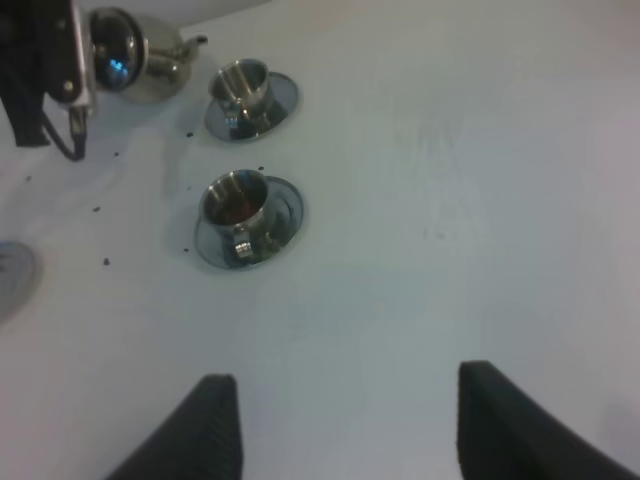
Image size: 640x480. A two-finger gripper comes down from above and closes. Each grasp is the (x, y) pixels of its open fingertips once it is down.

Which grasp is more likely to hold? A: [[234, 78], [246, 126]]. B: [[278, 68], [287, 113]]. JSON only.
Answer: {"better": "A", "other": "slips"}

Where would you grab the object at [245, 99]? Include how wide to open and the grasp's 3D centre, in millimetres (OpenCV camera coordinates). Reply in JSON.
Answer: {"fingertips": [[204, 103], [294, 82]], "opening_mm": 89, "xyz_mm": [-65, -142, 569]}

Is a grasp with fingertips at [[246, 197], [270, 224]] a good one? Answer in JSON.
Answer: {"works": false, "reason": "too_narrow"}

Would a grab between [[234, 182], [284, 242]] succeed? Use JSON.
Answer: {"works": true}

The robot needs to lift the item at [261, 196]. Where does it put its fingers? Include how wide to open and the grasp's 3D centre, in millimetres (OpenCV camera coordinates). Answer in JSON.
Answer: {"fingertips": [[195, 248], [283, 183]], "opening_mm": 87, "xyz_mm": [-61, -23, 479]}

